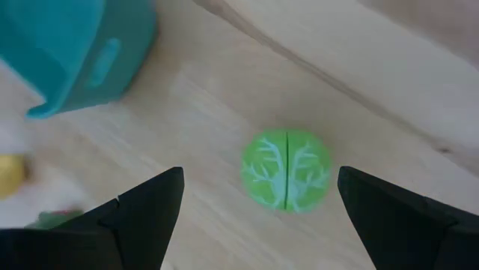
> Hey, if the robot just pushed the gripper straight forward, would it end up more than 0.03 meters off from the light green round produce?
no
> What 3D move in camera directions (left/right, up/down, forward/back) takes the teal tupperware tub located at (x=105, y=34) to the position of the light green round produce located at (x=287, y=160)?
right: 0.094 meters, down: 0.066 meters, back: 0.010 meters
